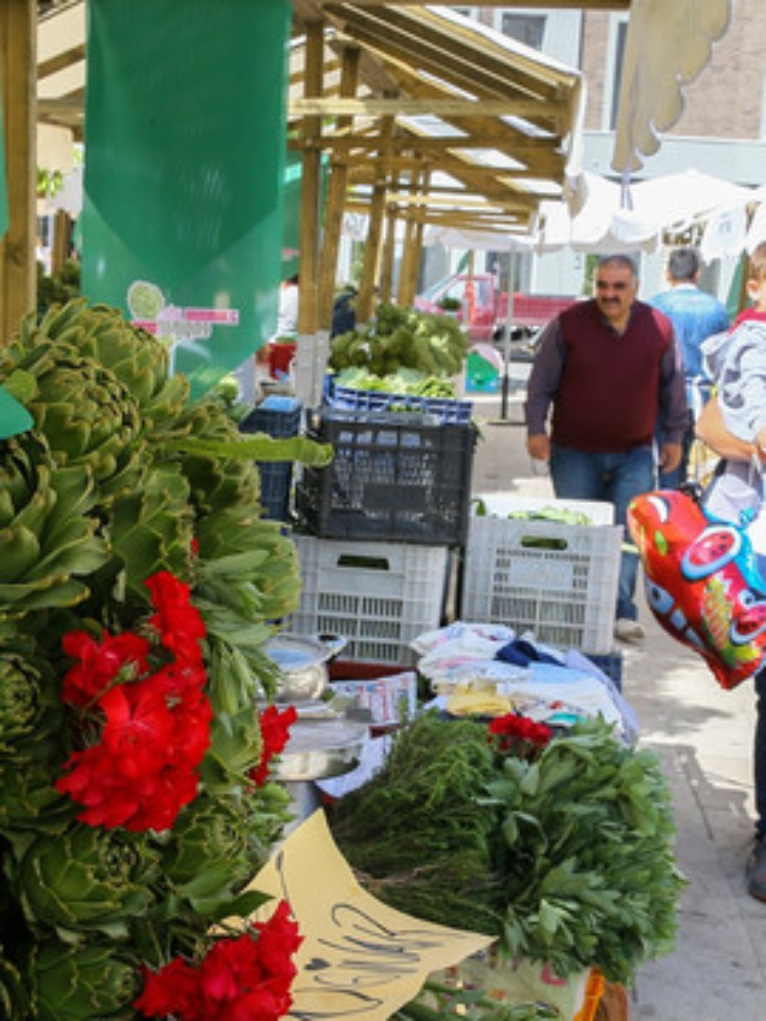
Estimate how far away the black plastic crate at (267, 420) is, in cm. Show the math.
Edges: (239, 423), (304, 422)
Physical span ≈ 20.2 cm
Span in the image = √((304 - 239)² + (423 - 422)²) = 65 px
Focal length ≈ 1500 px
Depth = focal length × physical span / span in the image = 1500 × 20.2 / 65 = 466.2 cm
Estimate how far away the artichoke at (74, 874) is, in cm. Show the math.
Edges: (7, 869), (159, 869)
Physical span ≈ 13.4 cm
Span in the image = 159 - 7 = 152 px
Depth = focal length × physical span / span in the image = 1500 × 13.4 / 152 = 132.2 cm
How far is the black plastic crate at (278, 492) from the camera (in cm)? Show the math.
Edges: (275, 462), (275, 520)
Physical span ≈ 17.3 cm
Span in the image = 520 - 462 = 58 px
Depth = focal length × physical span / span in the image = 1500 × 17.3 / 58 = 447.4 cm
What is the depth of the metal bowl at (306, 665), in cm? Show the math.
Edges: (264, 647), (344, 647)
Physical span ≈ 16.3 cm
Span in the image = 344 - 264 = 80 px
Depth = focal length × physical span / span in the image = 1500 × 16.3 / 80 = 305.6 cm
